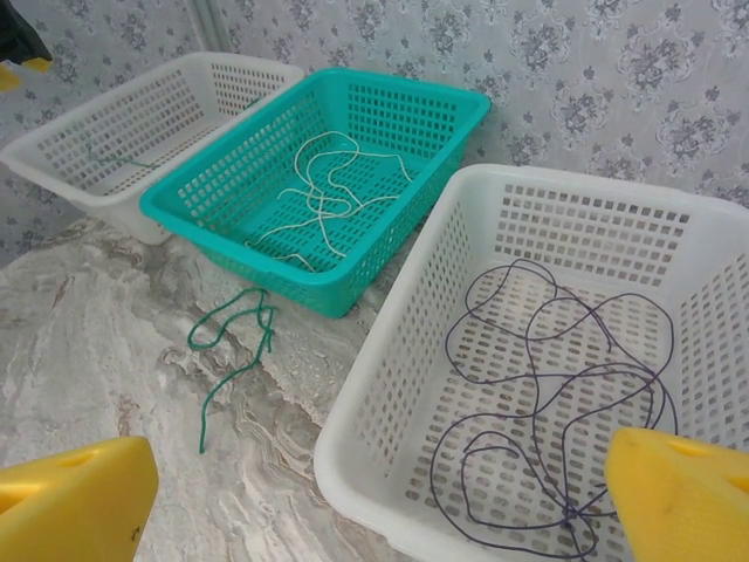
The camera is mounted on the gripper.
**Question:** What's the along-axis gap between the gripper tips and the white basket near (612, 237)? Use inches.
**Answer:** Approx. 13.6 in.

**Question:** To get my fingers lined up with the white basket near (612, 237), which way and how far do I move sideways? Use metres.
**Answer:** Right: 0.229 m.

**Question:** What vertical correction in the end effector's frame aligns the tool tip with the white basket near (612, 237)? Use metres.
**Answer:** Down: 0.076 m.

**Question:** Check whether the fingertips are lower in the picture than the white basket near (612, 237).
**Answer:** Yes.

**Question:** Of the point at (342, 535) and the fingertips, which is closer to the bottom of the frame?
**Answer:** The point at (342, 535).

